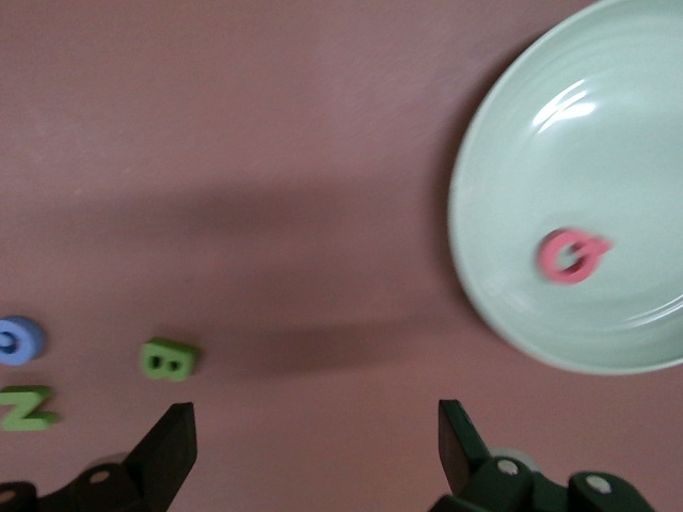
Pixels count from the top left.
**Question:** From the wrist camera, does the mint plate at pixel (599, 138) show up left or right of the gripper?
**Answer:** right

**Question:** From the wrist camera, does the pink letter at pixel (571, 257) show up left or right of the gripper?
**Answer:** right

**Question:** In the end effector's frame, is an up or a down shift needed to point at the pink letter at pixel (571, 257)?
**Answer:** up

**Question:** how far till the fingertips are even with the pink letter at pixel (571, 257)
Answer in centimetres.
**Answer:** 8.0 cm

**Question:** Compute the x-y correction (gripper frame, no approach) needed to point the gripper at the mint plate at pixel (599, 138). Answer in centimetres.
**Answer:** right 15.1 cm; up 11.7 cm

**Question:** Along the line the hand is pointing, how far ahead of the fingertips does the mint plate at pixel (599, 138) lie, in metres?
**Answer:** 0.072 m

